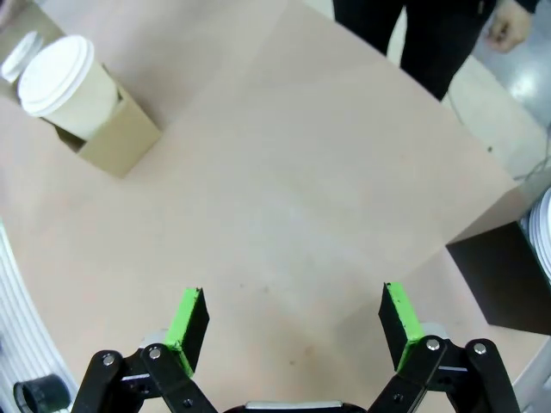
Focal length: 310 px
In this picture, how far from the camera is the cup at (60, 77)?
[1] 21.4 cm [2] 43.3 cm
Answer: 1
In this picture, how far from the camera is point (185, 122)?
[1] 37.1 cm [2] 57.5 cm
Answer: 1
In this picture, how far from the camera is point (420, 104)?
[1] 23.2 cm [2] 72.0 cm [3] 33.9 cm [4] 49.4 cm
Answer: 3
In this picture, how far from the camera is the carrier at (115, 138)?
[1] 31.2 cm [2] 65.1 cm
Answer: 1
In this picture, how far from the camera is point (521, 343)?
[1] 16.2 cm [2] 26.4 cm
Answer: 2
